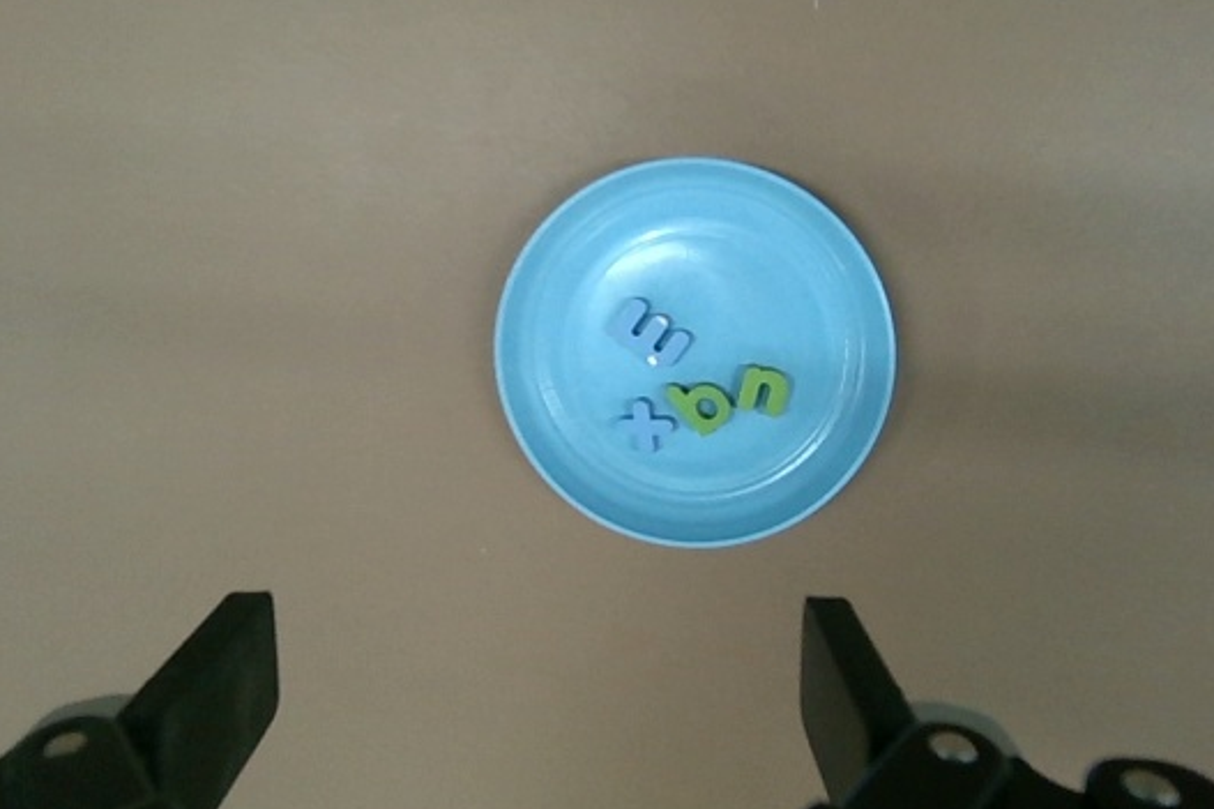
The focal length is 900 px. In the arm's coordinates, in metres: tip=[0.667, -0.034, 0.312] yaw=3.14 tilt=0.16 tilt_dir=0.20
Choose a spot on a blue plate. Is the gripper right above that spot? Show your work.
Blue plate: pixel (696, 328)
Where the gripper would land: (668, 359)
Error right in the image ≈ 0.014 m
Error up in the image ≈ 0.015 m
Image right, in the arm's axes = (cos(yaw), sin(yaw)) = (cos(3.14), sin(3.14)) = (-1.000, 0.002)
Image up, in the arm's axes = (-sin(yaw), cos(yaw)) = (-0.002, -1.000)
Move = error right * image right + error up * image up = 0.014 * (-1.000, 0.002) + 0.015 * (-0.002, -1.000) = (-0.014, -0.015) m
Target = tip + move = (0.667, -0.034) + (-0.014, -0.015) = (0.653, -0.049) m
Length of the move = sqrt((-0.014)^2 + (-0.015)^2) = 0.021 m
Lined up (within 0.02 m)? 0.021 >= 0.02, so no
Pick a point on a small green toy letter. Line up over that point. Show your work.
Small green toy letter: pixel (687, 402)
Where the gripper would land: (668, 359)
Error right in the image ≈ 0.009 m
Error up in the image ≈ -0.023 m
Image right, in the arm's axes = (cos(yaw), sin(yaw)) = (cos(3.14), sin(3.14)) = (-1.000, 0.002)
Image up, in the arm's axes = (-sin(yaw), cos(yaw)) = (-0.002, -1.000)
Move = error right * image right + error up * image up = 0.009 * (-1.000, 0.002) + (-0.023) * (-0.002, -1.000) = (-0.009, 0.023) m
Target = tip + move = (0.667, -0.034) + (-0.009, 0.023) = (0.658, -0.011) m
Length of the move = sqrt((-0.009)^2 + 0.023^2) = 0.025 m
Lined up to begin with (within 0.02 m)? 0.025 >= 0.02, so no
